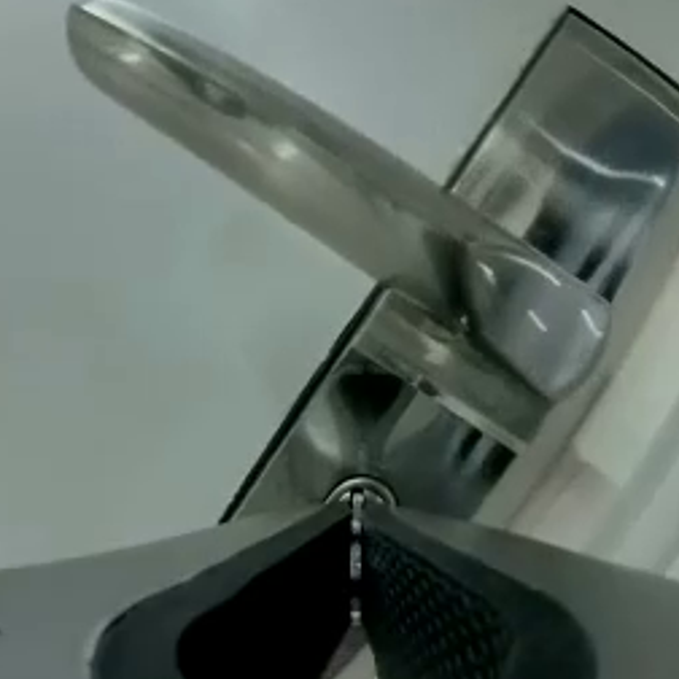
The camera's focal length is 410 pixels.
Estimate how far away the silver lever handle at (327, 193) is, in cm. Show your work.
Physical span ~ 1.9 cm
Edge pixels: (304, 227), (368, 137)
Apparent span = sqrt((368 - 304)**2 + (227 - 137)**2) = 110 px
Depth = focal length * physical span / apparent span = 410 * 1.9 / 110 = 7.1 cm
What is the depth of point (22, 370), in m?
0.14
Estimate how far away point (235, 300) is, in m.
0.14
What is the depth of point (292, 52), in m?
0.14
